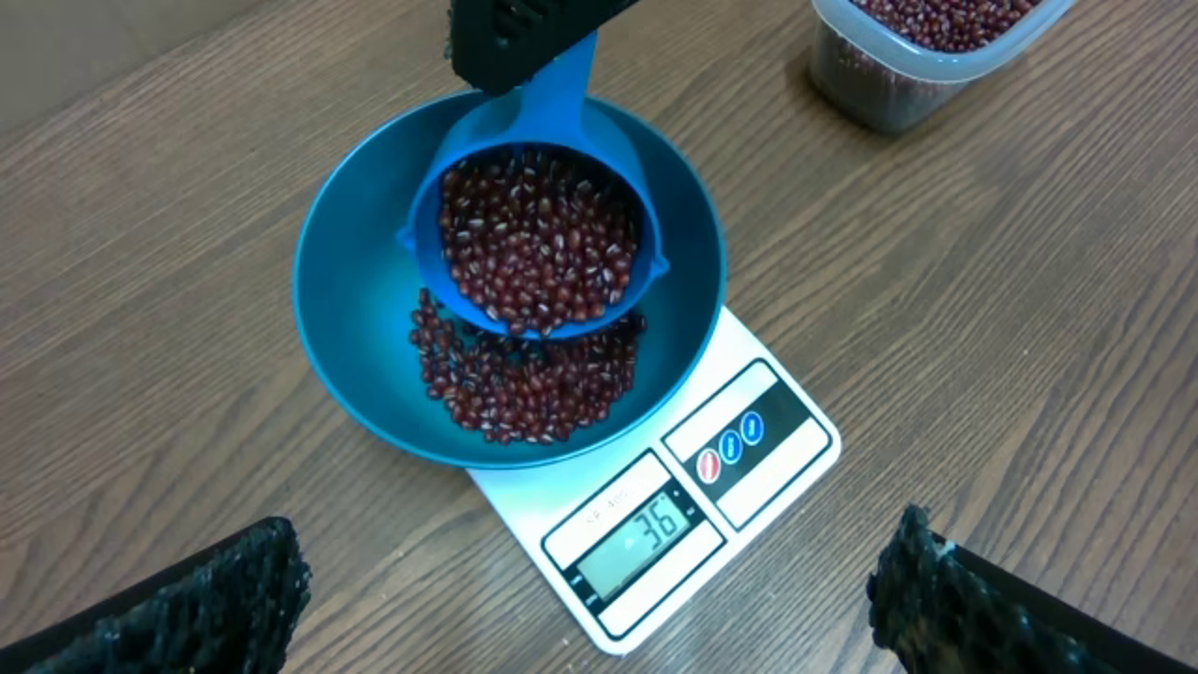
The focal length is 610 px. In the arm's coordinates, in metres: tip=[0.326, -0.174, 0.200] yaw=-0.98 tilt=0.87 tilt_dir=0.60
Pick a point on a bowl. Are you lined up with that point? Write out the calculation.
Bowl: at (347, 321)
Where the gripper would land if lowered straight down: (596, 587)
Error right in the picture ≈ -0.106 m
Error up in the picture ≈ 0.102 m
Picture right, in the arm's axes = (cos(yaw), sin(yaw)) = (cos(-0.98), sin(-0.98)) = (0.557, -0.830)
Picture up, in the arm's axes = (-sin(yaw), cos(yaw)) = (0.830, 0.557)
Move = error right × picture right + error up × picture up = -0.106 × (0.557, -0.830) + 0.102 × (0.830, 0.557) = (0.026, 0.145) m
Goal = tip + move = (0.326, -0.174) + (0.026, 0.145) = (0.352, -0.029) m
Distance to move = √(0.026² + 0.145²) = 0.147 m
Lined up (within 0.02 m)? 0.147 ≥ 0.02, so no
